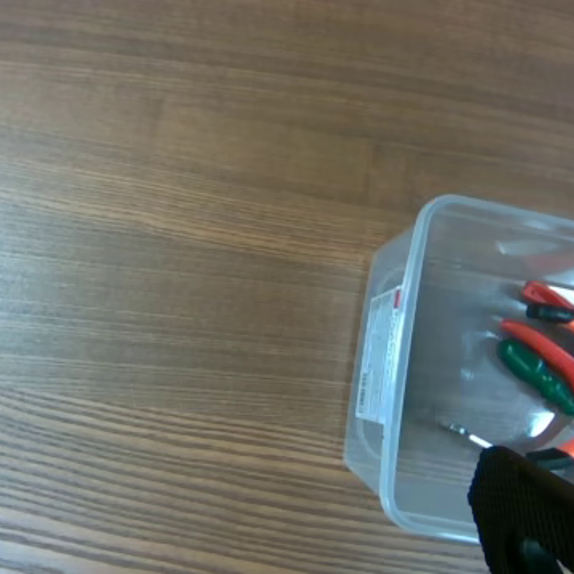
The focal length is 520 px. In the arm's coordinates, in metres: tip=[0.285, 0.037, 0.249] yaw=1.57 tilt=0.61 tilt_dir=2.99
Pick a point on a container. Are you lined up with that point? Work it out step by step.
Container: pixel (452, 270)
Spot straight below the gripper: (190, 391)
Offset right in the picture: about 0.193 m
Offset up in the picture: about 0.090 m
Picture right, in the arm's axes = (cos(yaw), sin(yaw)) = (cos(1.57), sin(1.57)) = (0.001, 1.000)
Picture up, in the arm's axes = (-sin(yaw), cos(yaw)) = (-1.000, 0.001)
Move = offset right * picture right + offset up * picture up = 0.193 * (0.001, 1.000) + 0.090 * (-1.000, 0.001) = (-0.090, 0.193) m
Goal = tip + move = (0.285, 0.037) + (-0.090, 0.193) = (0.195, 0.230) m
Length of the move = sqrt((-0.090)^2 + 0.193^2) = 0.213 m
Lined up (within 0.02 m)? 0.213 >= 0.02, so no
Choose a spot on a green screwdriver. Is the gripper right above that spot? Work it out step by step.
Green screwdriver: pixel (520, 359)
Spot straight below the gripper: (190, 391)
Offset right in the picture: about 0.237 m
Offset up in the picture: about 0.024 m
Picture right, in the arm's axes = (cos(yaw), sin(yaw)) = (cos(1.57), sin(1.57)) = (0.001, 1.000)
Picture up, in the arm's axes = (-sin(yaw), cos(yaw)) = (-1.000, 0.001)
Move = offset right * picture right + offset up * picture up = 0.237 * (0.001, 1.000) + 0.024 * (-1.000, 0.001) = (-0.024, 0.237) m
Goal = tip + move = (0.285, 0.037) + (-0.024, 0.237) = (0.261, 0.274) m
Length of the move = sqrt((-0.024)^2 + 0.237^2) = 0.238 m
Lined up (within 0.02 m)? 0.238 >= 0.02, so no
